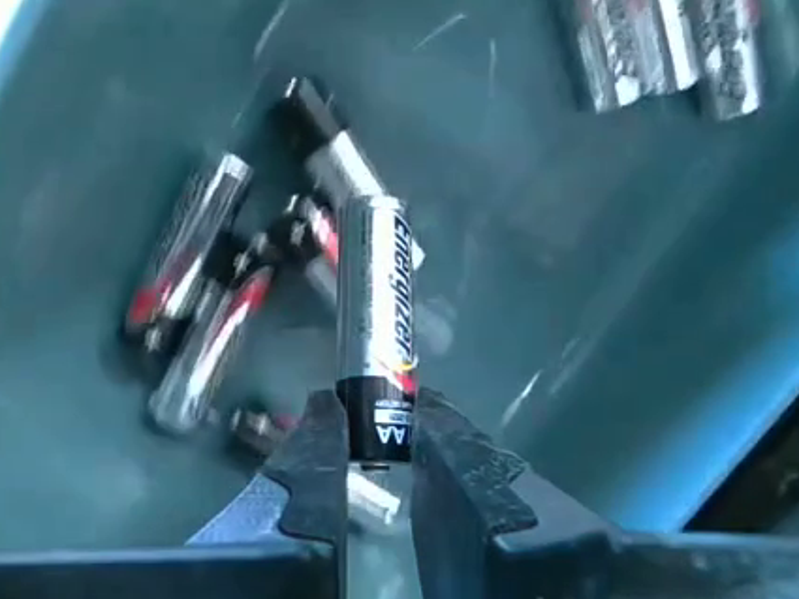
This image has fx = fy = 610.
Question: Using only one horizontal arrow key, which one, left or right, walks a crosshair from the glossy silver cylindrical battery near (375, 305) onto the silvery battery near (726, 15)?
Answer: right

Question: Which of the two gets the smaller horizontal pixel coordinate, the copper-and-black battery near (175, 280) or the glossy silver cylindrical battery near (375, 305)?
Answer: the copper-and-black battery

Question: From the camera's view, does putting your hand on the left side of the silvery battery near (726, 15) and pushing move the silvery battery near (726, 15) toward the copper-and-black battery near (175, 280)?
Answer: no

